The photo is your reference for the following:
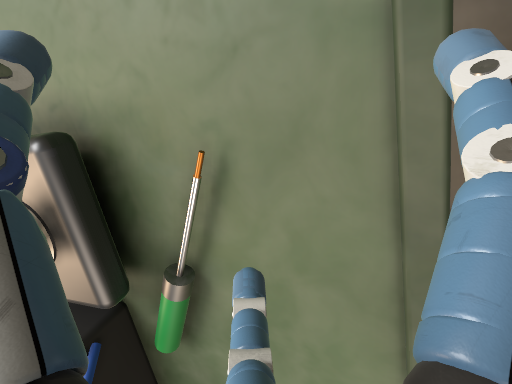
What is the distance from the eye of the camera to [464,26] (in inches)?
29.95

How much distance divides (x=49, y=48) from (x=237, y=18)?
0.171 meters

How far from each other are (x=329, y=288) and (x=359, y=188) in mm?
84

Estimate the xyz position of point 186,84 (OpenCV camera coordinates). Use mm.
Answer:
(-48, -74, 225)

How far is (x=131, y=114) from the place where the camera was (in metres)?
0.255

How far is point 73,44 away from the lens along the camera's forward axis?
0.251 m

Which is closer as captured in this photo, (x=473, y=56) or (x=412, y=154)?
(x=473, y=56)

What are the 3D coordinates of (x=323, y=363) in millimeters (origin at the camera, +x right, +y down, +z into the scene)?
(57, 145, 275)

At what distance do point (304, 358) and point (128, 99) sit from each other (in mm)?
258

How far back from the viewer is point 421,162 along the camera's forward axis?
0.169 metres

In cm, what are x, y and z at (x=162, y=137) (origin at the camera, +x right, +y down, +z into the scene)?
(-7.2, -4.2, 25.1)

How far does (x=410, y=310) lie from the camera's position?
206 millimetres

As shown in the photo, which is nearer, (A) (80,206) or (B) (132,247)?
(A) (80,206)

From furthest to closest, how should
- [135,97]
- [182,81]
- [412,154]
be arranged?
[135,97]
[182,81]
[412,154]

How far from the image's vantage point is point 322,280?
0.795 feet

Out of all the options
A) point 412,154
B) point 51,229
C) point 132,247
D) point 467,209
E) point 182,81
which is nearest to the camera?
point 467,209

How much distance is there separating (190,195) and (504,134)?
0.655 ft

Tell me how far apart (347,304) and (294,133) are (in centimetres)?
13.3

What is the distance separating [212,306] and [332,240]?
14.3 cm

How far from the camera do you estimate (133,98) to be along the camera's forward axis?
24.8 centimetres

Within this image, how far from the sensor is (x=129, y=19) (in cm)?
22.3

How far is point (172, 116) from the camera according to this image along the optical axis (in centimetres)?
24.0

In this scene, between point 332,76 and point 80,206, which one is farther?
point 80,206
